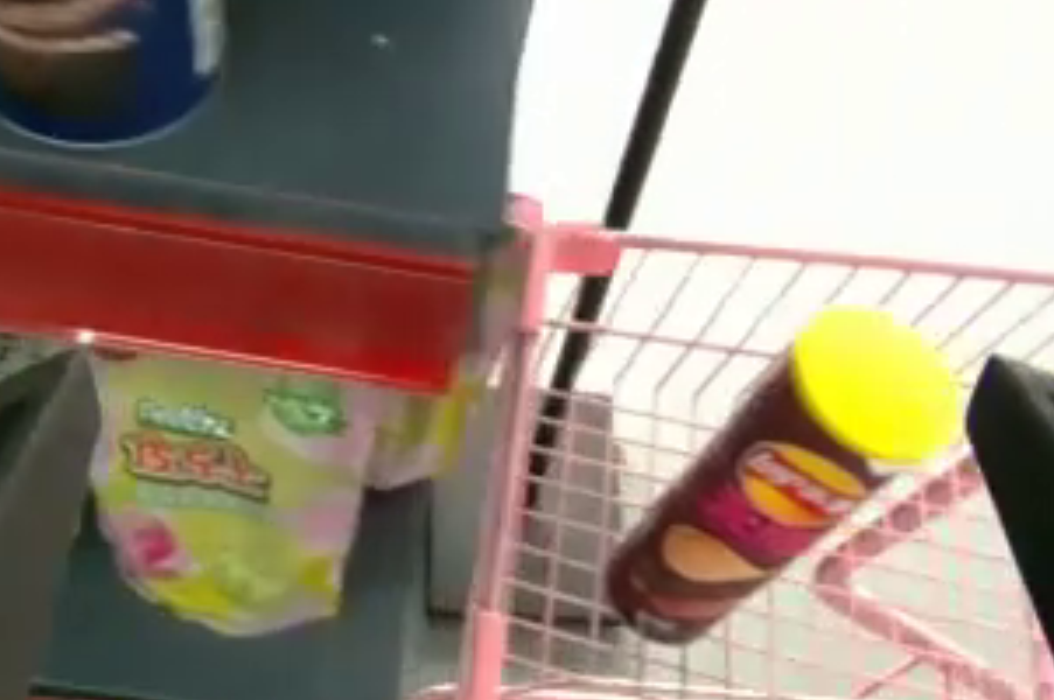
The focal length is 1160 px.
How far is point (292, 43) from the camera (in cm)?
31.6
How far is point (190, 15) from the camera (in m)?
0.265
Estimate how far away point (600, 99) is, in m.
1.667
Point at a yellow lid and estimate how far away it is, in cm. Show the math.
Position in the image: (877, 383)
Endpoints: (812, 322), (941, 450)
Size in pixels = sqrt((941 - 812)**2 + (450 - 322)**2) = 182 px
Real size ~ 6.8 cm
Depth = focal length * real size / size in pixels = 1160 * 6.8 / 182 = 43.3 cm
